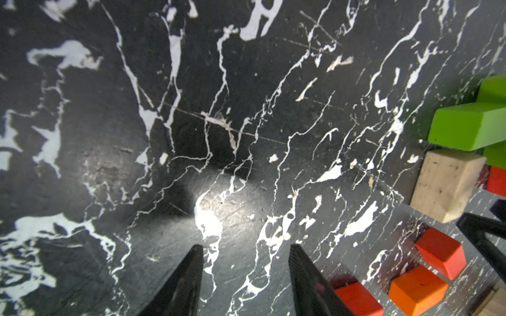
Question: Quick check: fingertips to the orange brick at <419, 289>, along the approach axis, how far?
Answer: about 6.4 centimetres

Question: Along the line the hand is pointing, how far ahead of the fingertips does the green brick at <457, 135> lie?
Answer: about 7.6 centimetres

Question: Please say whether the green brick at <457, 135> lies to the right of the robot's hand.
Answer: yes

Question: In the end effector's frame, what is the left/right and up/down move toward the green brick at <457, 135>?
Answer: 17.5 centimetres right, then 3.5 centimetres up

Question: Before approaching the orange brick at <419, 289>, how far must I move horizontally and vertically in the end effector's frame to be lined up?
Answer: 21.4 centimetres right, then 15.1 centimetres down

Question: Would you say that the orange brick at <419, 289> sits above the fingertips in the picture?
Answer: no

